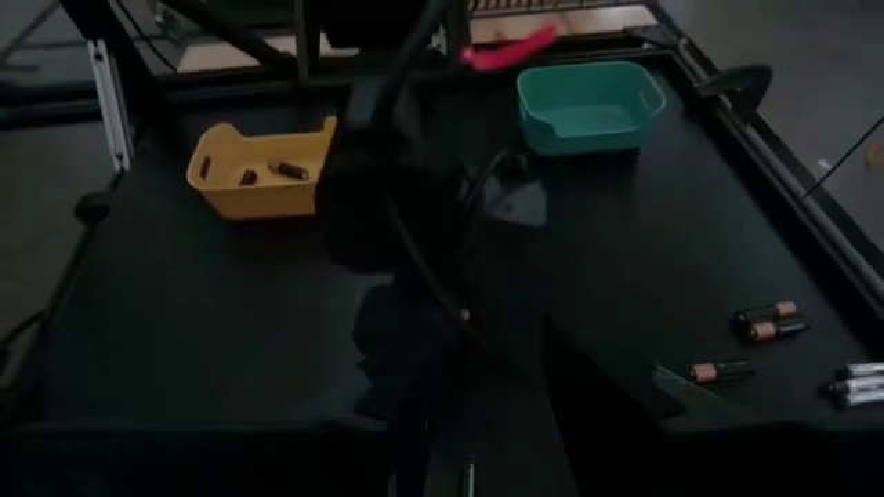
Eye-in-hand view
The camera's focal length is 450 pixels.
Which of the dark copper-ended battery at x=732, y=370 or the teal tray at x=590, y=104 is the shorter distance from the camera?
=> dark copper-ended battery
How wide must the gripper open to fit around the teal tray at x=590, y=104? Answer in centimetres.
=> 15.9
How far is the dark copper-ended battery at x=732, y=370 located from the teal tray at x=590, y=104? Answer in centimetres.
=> 35.7
